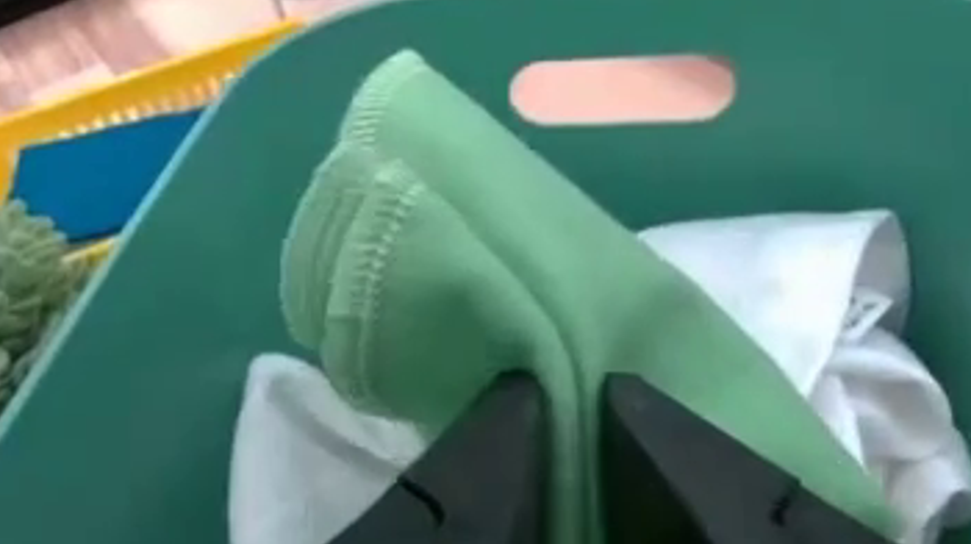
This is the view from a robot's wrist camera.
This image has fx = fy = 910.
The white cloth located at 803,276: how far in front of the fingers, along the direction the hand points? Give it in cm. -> It's 8.8cm.
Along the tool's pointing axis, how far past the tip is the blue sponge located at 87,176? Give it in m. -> 0.219m ahead.
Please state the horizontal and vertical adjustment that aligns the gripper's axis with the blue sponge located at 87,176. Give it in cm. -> The gripper should go 15.5cm left and 3.2cm down.
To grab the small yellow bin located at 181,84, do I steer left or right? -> From what I can see, left.
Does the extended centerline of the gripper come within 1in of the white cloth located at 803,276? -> no
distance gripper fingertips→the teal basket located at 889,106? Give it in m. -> 0.152m in a straight line.
